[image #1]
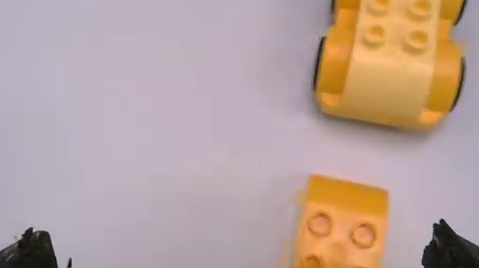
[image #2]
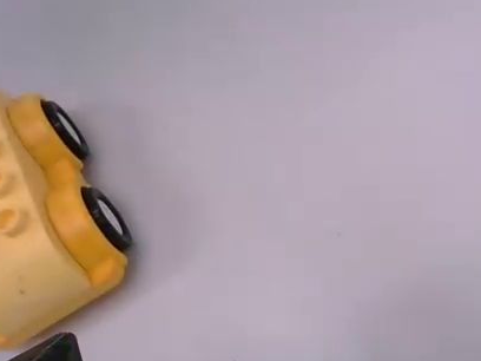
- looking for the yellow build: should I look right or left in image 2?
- left
